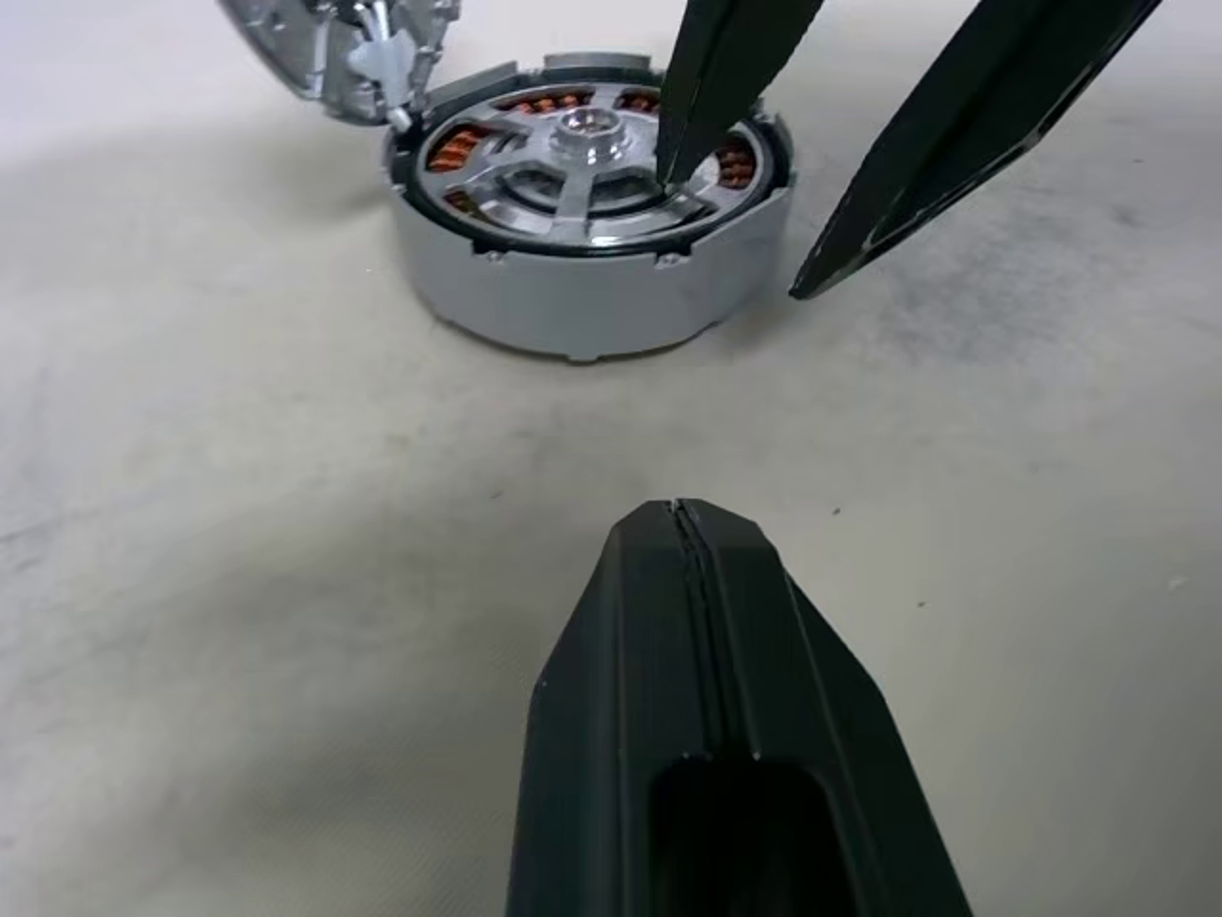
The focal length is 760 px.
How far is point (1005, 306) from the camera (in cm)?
17.1
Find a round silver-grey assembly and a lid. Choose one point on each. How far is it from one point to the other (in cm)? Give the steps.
Round silver-grey assembly: at (545, 239), depth ≈ 15.4 cm
Lid: at (350, 56), depth ≈ 16.2 cm
Difference across the image ≈ 6.1 cm
Depth difference = 16.2 - 15.4 = 0.8 cm
Distance = √(difference across the image² + depth difference²) = √(6.1² + 0.8²) = 6.2 cm
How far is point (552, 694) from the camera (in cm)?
7.0
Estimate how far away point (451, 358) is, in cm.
16.7
